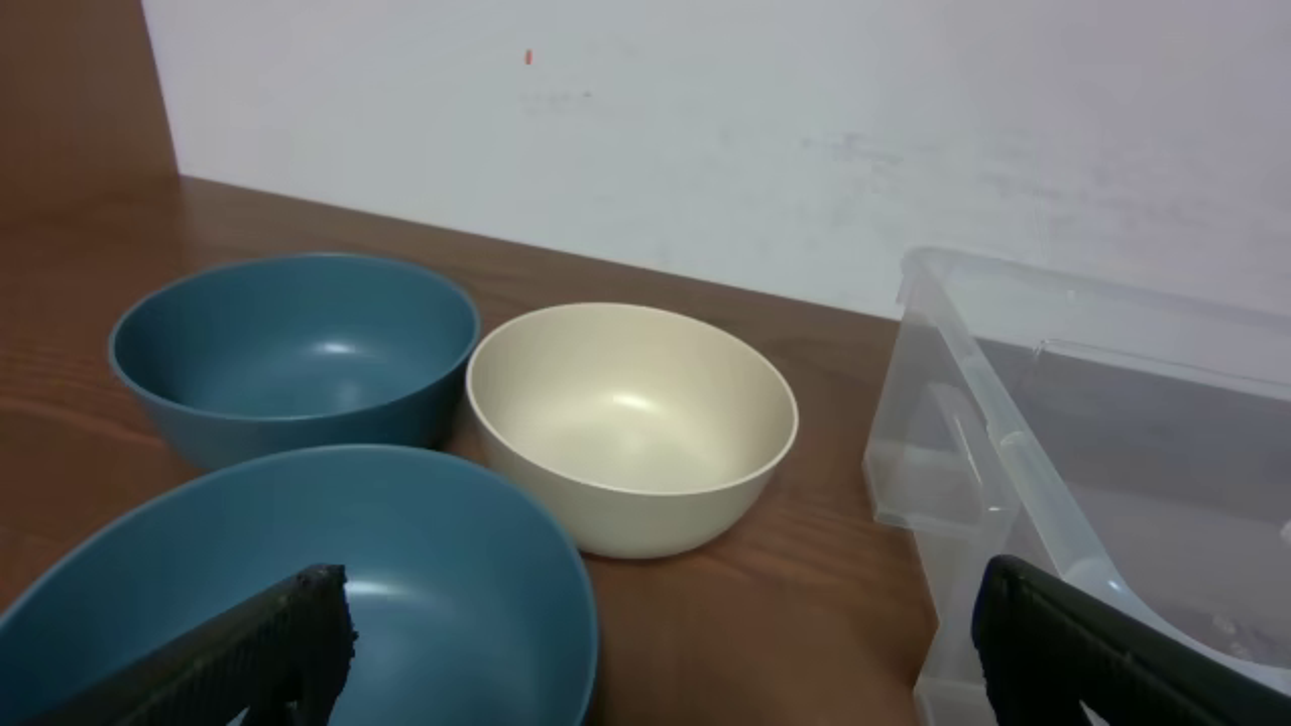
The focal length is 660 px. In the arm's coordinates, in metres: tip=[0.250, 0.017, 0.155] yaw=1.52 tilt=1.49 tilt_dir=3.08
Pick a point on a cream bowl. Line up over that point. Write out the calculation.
Cream bowl: at (634, 410)
Going straight down, the gripper lands: below the picture
Offset right in the picture ≈ 0.018 m
Offset up in the picture ≈ 0.275 m
Picture right, in the arm's axes = (cos(yaw), sin(yaw)) = (cos(1.52), sin(1.52)) = (0.051, 0.999)
Picture up, in the arm's axes = (-sin(yaw), cos(yaw)) = (-0.999, 0.051)
Move = offset right × picture right + offset up × picture up = 0.018 × (0.051, 0.999) + 0.275 × (-0.999, 0.051) = (-0.274, 0.032) m
Goal = tip + move = (0.250, 0.017) + (-0.274, 0.032) = (-0.024, 0.049) m
Length of the move = √((-0.274)² + 0.032²) = 0.276 m
Lined up to begin with (within 0.02 m)? 0.276 ≥ 0.02, so no
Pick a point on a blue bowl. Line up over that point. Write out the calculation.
Blue bowl: at (468, 591)
Going straight down, the gripper lands: below the picture
Offset right in the picture ≈ -0.047 m
Offset up in the picture ≈ 0.115 m
Picture right, in the arm's axes = (cos(yaw), sin(yaw)) = (cos(1.52), sin(1.52)) = (0.051, 0.999)
Picture up, in the arm's axes = (-sin(yaw), cos(yaw)) = (-0.999, 0.051)
Move = offset right × picture right + offset up × picture up = -0.047 × (0.051, 0.999) + 0.115 × (-0.999, 0.051) = (-0.117, -0.041) m
Goal = tip + move = (0.250, 0.017) + (-0.117, -0.041) = (0.133, -0.024) m
Length of the move = √((-0.117)² + (-0.041)²) = 0.124 m
Lined up to begin with (within 0.02 m)? 0.124 ≥ 0.02, so no
